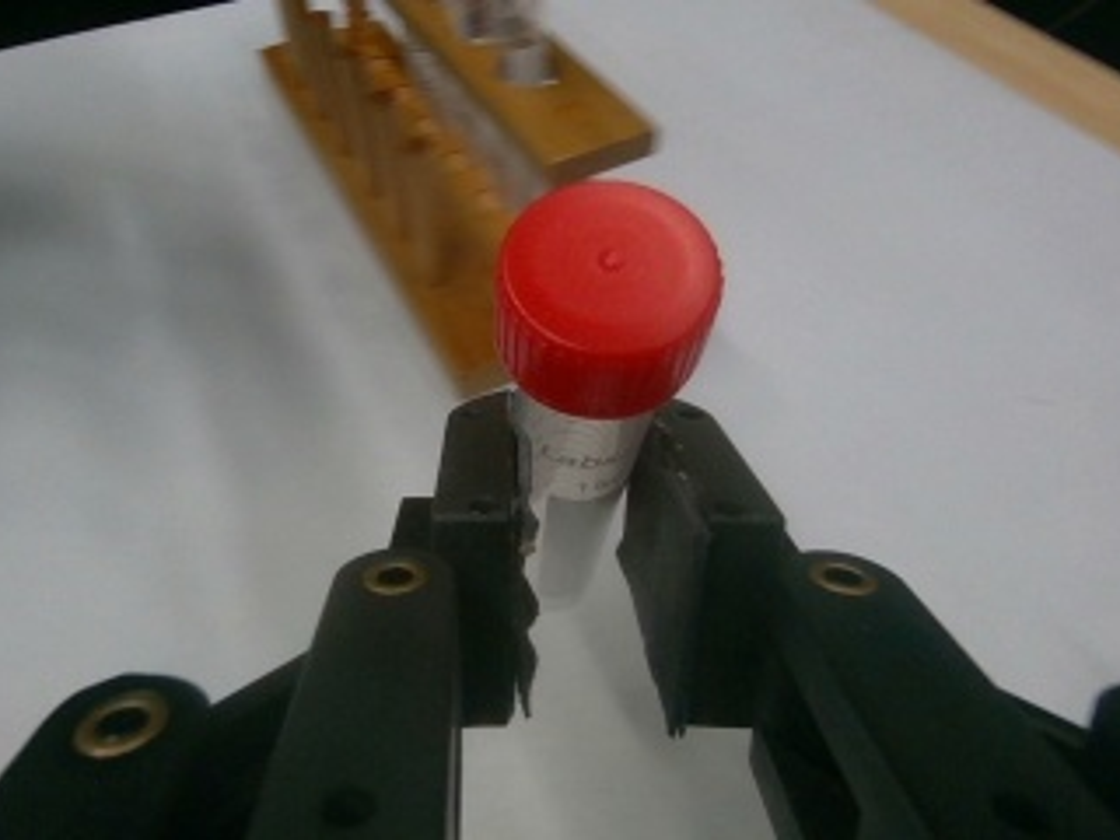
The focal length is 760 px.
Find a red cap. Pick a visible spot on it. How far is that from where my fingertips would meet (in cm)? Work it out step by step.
Where the fingertips would meet: pixel (559, 463), depth ≈ 11.2 cm
Red cap: pixel (610, 267), depth ≈ 5.8 cm
Ahead = object depth - fingertip depth = 5.8 - 11.2 = -5.4 cm
Right of the fingertips ≈ 0.0 cm
Down from the fingertips ≈ -1.8 cm
Distance = √(ahead² + right² + down²) = √((-5.4)² + 0.0² + (-1.8)²) = 5.7 cm
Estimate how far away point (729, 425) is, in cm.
25.6
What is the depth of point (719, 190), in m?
0.332
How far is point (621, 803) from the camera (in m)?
0.188
